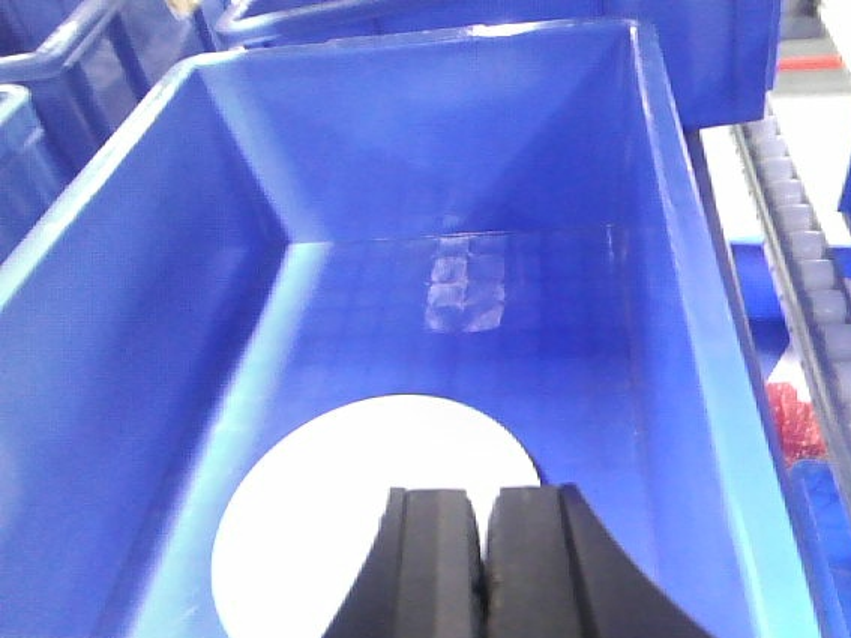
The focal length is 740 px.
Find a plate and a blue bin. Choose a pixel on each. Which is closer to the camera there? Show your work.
Plate: at (353, 503), depth: about 41.9 cm
Blue bin: at (706, 377), depth: about 28.2 cm
Depths: 28.2 < 41.9
Answer: blue bin
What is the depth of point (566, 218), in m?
0.63
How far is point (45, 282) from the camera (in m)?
0.39
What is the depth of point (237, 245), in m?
0.59
